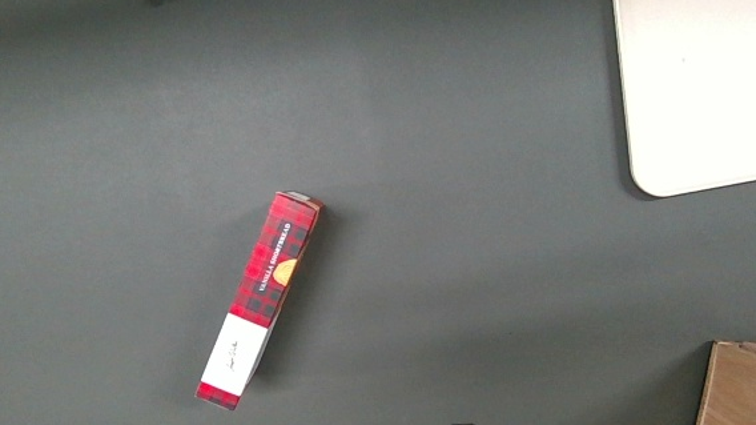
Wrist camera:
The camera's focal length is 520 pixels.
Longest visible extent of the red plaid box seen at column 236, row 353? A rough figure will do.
around 218 mm
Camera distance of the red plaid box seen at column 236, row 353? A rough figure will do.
around 492 mm
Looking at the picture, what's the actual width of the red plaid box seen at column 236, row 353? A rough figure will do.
around 44 mm
